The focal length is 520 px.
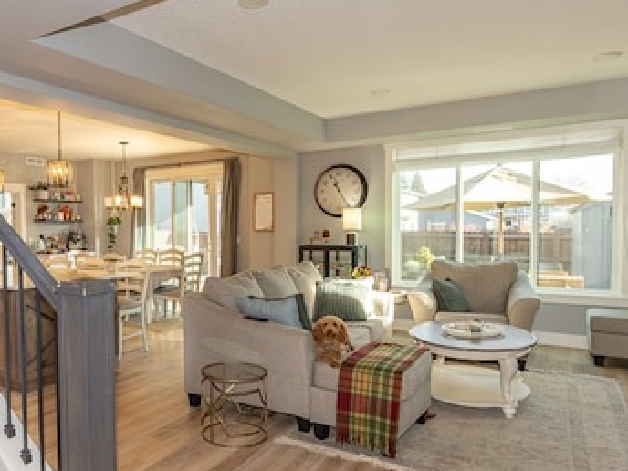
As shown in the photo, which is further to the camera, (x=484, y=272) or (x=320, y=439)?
(x=484, y=272)

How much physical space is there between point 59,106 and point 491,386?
393 cm

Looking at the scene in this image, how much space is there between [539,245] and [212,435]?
442 cm

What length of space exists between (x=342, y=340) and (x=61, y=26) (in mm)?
2484

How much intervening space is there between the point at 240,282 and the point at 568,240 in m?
3.86

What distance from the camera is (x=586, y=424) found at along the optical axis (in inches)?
150

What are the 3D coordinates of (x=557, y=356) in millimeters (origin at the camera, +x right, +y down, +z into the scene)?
(2305, 1155, 5533)

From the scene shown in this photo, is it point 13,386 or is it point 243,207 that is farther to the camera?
point 243,207

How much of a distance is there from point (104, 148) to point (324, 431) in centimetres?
630

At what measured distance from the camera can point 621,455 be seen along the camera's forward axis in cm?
336

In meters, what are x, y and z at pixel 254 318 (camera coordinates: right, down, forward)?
(-0.43, 0.56, 3.53)

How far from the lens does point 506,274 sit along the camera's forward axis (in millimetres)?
5670

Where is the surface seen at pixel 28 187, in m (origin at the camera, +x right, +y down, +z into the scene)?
(-5.09, -0.86, 8.44)

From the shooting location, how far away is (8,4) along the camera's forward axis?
2.09m

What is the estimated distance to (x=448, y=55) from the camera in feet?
13.2

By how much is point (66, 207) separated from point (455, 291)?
23.6 ft

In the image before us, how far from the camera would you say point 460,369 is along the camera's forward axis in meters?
4.73

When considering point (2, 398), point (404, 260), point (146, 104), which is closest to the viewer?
point (2, 398)

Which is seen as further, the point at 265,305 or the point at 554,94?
the point at 554,94

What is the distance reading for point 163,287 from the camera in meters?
6.44

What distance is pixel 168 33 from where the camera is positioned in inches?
130

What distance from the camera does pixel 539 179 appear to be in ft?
20.2

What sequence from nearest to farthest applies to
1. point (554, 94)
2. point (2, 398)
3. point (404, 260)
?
point (2, 398) < point (554, 94) < point (404, 260)
